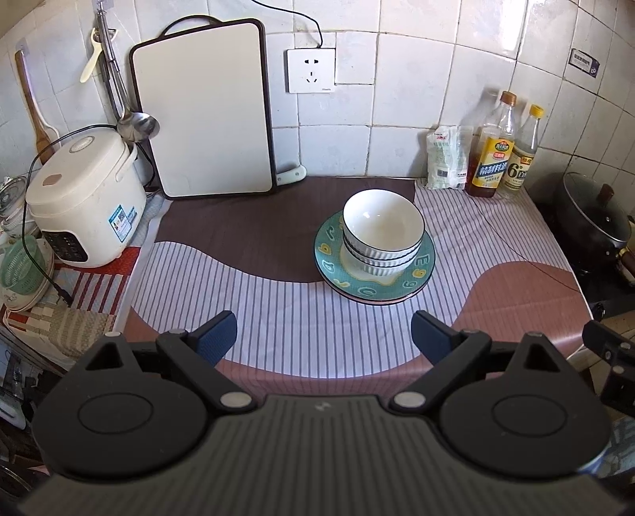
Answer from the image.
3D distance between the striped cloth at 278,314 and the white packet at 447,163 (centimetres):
47.2
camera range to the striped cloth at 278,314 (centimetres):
46.9
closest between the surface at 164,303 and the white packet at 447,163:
surface at 164,303
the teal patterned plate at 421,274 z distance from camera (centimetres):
46.7
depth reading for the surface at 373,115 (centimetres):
53.8
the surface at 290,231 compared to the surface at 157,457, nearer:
surface at 157,457
